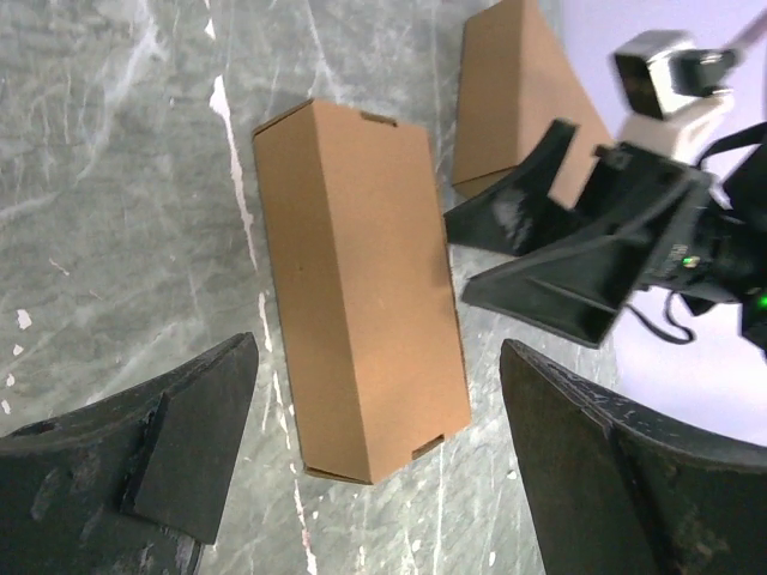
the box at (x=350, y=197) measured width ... 10.1 cm
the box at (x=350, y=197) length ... 17.8 cm
